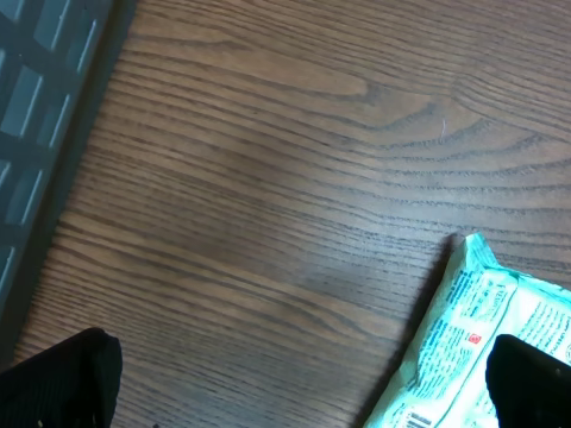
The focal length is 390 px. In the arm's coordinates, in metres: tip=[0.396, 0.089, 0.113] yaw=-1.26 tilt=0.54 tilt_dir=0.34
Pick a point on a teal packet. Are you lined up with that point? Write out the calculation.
Teal packet: pixel (493, 302)
Spot straight below the gripper: (300, 293)
Offset right in the picture ≈ 0.090 m
Offset up in the picture ≈ 0.000 m
Picture right, in the arm's axes = (cos(yaw), sin(yaw)) = (cos(-1.26), sin(-1.26)) = (0.306, -0.952)
Picture up, in the arm's axes = (-sin(yaw), cos(yaw)) = (0.952, 0.306)
Move = offset right × picture right + offset up × picture up = 0.090 × (0.306, -0.952) + 0.000 × (0.952, 0.306) = (0.028, -0.086) m
New position = tip + move = (0.396, 0.089) + (0.028, -0.086) = (0.424, 0.003) m
Distance to move = √(0.028² + (-0.086)²) = 0.090 m
Lined up (within 0.02 m)? 0.090 ≥ 0.02, so no
